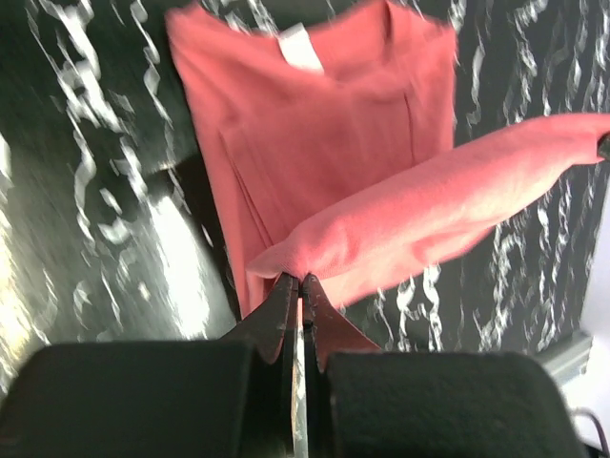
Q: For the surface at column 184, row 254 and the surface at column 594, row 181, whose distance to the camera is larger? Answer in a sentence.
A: The surface at column 594, row 181, it's more distant.
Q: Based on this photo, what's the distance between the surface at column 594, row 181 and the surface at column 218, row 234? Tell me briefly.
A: About 586 millimeters.
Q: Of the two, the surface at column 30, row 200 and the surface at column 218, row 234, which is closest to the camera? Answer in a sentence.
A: That's the surface at column 30, row 200.
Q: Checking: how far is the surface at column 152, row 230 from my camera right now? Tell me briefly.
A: 259 millimeters, roughly.
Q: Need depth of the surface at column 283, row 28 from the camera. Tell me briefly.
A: About 271 millimeters.
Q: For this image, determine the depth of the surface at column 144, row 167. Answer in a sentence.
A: I'd say 247 millimeters.
